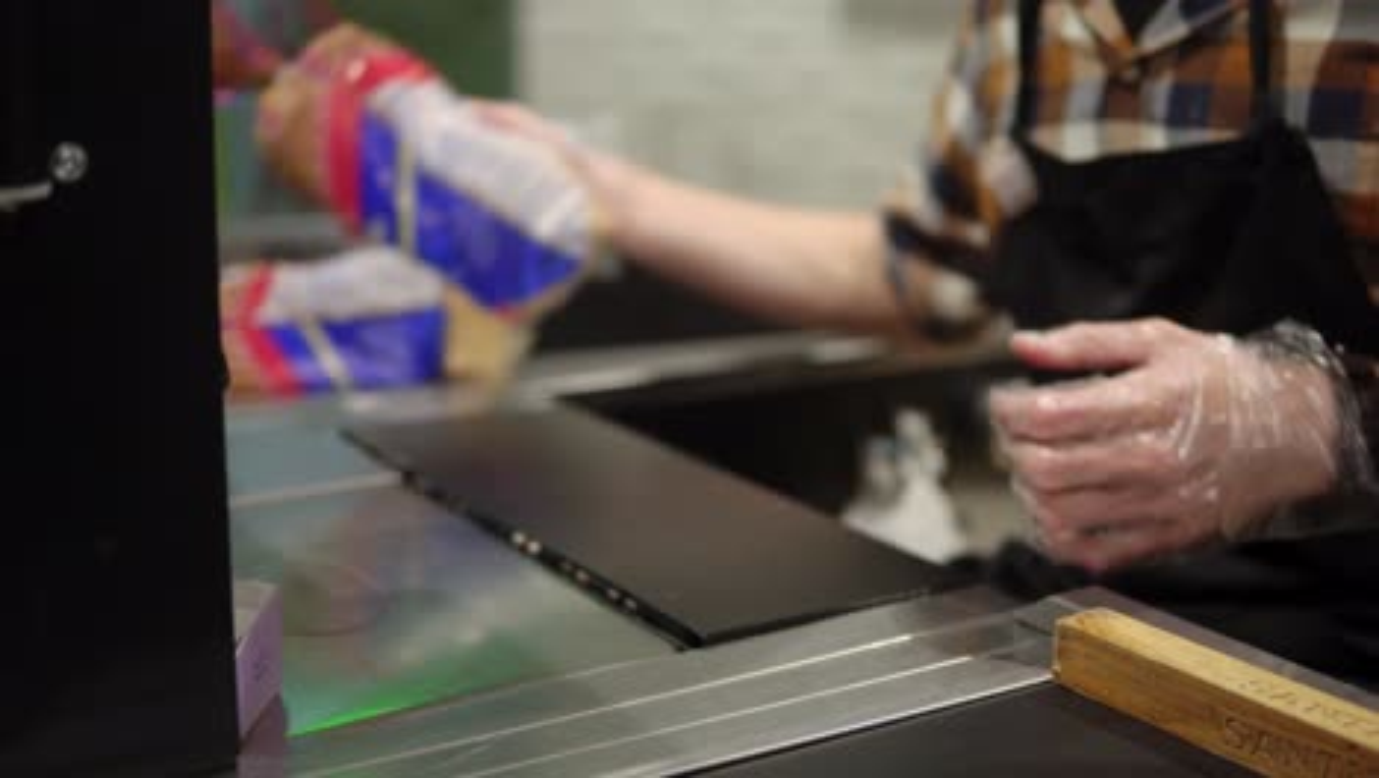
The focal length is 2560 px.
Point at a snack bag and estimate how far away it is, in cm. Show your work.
Location: (434, 187)
Edge pixels: (293, 63), (561, 302)
Apparent size = √((561 - 293)² + (302 - 63)²) = 359 px
Actual size ≈ 22.0 cm
Depth = focal length × actual size / apparent size = 2560 × 22.0 / 359 = 156.9 cm
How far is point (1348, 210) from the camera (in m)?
1.225
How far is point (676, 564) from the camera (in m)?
1.183
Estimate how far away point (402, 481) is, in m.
1.325
